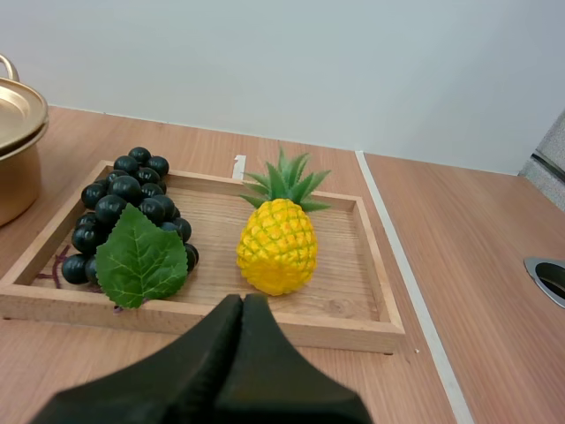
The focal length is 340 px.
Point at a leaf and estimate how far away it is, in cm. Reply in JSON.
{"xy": [142, 258], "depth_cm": 21.0}
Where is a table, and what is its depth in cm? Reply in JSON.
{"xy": [477, 230], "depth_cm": 38.9}
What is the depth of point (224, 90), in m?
0.438
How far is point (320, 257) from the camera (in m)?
0.299
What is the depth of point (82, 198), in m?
0.257
